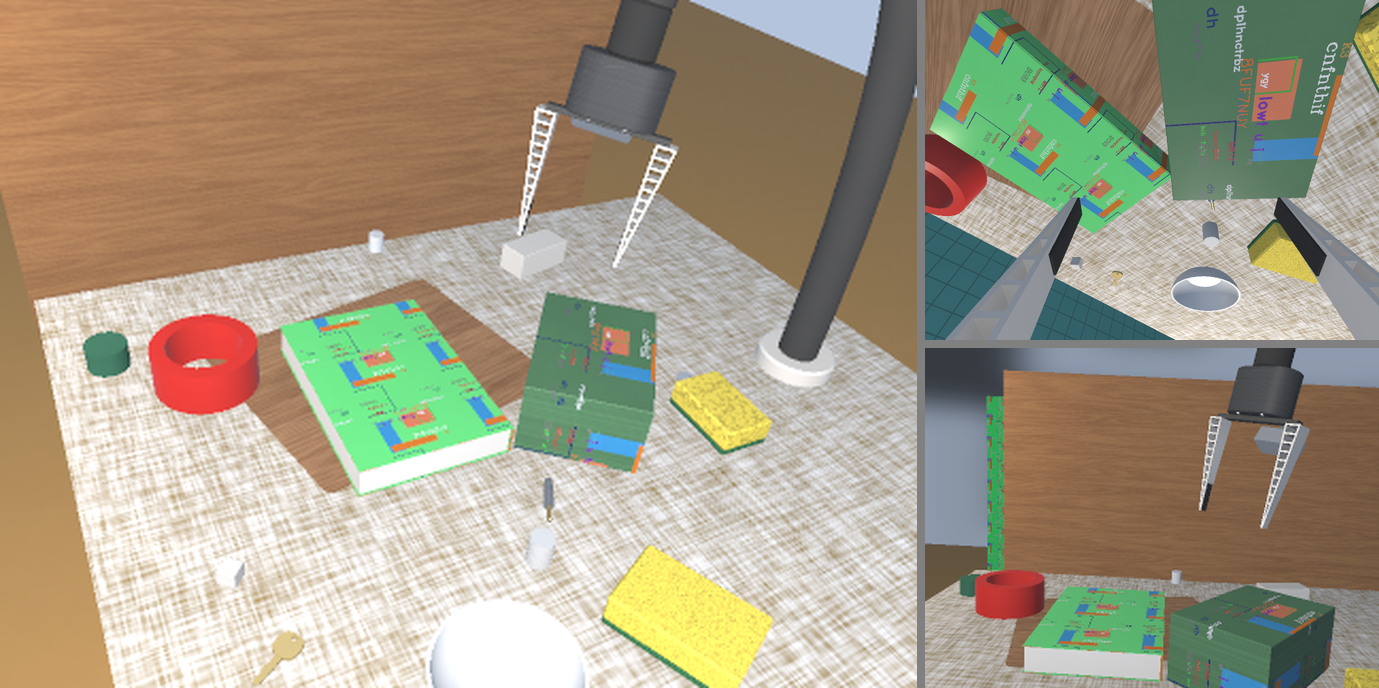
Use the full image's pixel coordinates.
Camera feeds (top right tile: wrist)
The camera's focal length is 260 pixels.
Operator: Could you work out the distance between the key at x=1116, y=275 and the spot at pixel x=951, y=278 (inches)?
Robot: They're about 15.5 in apart.
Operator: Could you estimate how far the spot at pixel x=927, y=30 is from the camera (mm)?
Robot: 262 mm.
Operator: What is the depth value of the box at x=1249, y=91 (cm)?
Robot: Depth: 18.6 cm.
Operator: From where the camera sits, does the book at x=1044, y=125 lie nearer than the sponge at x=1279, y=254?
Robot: yes
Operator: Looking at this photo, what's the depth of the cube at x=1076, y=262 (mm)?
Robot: Depth: 470 mm.
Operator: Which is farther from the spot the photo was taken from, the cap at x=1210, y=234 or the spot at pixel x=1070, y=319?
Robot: The spot at pixel x=1070, y=319 is farther.
